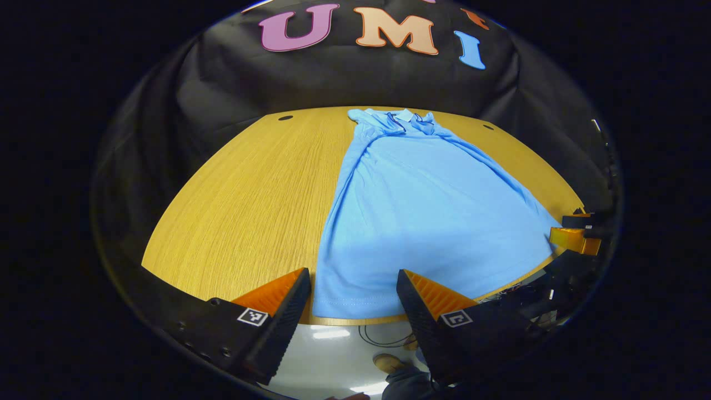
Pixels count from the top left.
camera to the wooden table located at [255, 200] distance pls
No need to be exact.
22 centimeters.
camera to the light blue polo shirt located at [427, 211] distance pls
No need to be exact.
20 centimeters.
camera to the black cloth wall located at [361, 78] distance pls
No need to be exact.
52 centimeters.
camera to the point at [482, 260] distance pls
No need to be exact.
14 centimeters.
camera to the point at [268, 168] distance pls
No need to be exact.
28 centimeters.
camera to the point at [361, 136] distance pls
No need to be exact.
33 centimeters.
